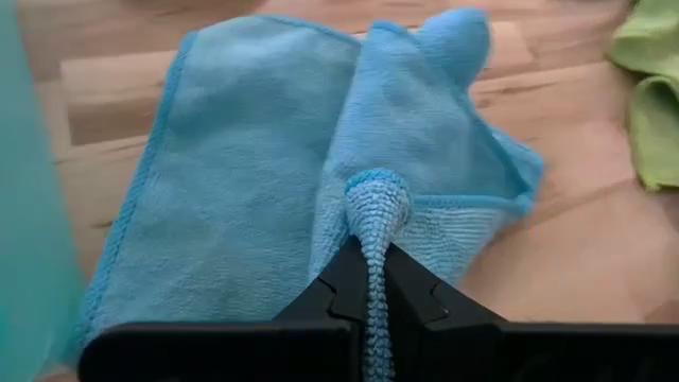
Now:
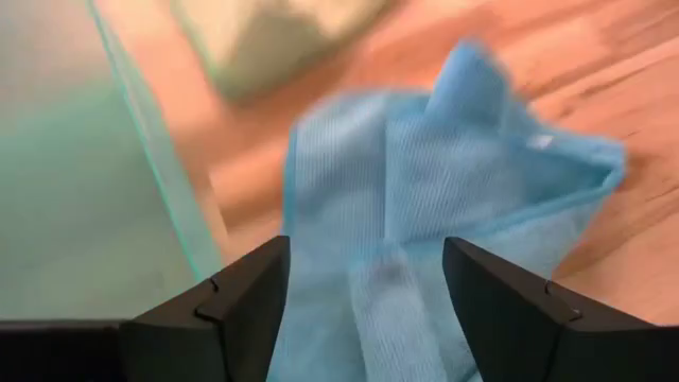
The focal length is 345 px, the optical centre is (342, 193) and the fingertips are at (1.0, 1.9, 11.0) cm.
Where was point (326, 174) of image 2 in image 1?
[219, 96]
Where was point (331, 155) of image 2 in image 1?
[233, 76]
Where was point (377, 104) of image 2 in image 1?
[299, 37]
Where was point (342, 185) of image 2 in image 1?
[236, 114]
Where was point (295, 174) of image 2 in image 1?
[178, 85]
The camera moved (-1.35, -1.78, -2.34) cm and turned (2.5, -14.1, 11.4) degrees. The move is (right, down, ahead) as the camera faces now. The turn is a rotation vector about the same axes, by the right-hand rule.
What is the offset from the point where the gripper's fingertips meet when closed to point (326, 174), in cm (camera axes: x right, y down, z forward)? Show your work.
Same point in image 1: (219, 96)
Lens distortion: small
Corrected for the turn = (219, 96) rotated by (-2.5, 14.1, -11.4) degrees = (295, 133)
Shift in y = 133 − 174 = -41 px
Pixels from centre = 133 − 193 = -60 px
Depth = (focal length × move down − pixels from centre × move ahead) ÷ shift = (345 × (-1.78) − (-60) × (-2.34)) ÷ (-41) = (-614.1 − 140.4) ÷ (-41) = -754.5 ÷ (-41) = 18.4 cm
Right of the camera = (x − centre x) × depth ÷ focal length = (326 − 342) × 18.4 ÷ 345 = -0.9 cm
Down from the camera = (y − centre y) × depth ÷ focal length = (174 − 193) × 18.4 ÷ 345 = -1.0 cm
Offset = (right, down, depth) − fingertips = (-0.9, -1.0, 18.4) − (1.0, 1.9, 11.0) = (-1.9, -2.9, 7.4) cm
Between the fingers? no
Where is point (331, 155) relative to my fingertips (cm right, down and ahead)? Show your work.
Same point in image 1: (233, 76)
Lens distortion: small
Corrected for the turn = (233, 76) rotated by (-2.5, 14.1, -11.4) degrees = (304, 112)
Shift in y = 112 − 155 = -43 px
Pixels from centre = 112 − 193 = -81 px
Depth = (focal length × move down − pixels from centre × move ahead) ÷ shift = (345 × (-1.78) − (-81) × (-2.34)) ÷ (-43) = (-614.1 − 189.54) ÷ (-43) = -803.64 ÷ (-43) = 18.7 cm
Right of the camera = (x − centre x) × depth ÷ focal length = (331 − 342) × 18.7 ÷ 345 = -0.6 cm
Down from the camera = (y − centre y) × depth ÷ focal length = (155 − 193) × 18.7 ÷ 345 = -2.1 cm
Offset = (right, down, depth) − fingertips = (-0.6, -2.1, 18.7) − (1.0, 1.9, 11.0) = (-1.6, -4.0, 7.7) cm
Between the fingers? no
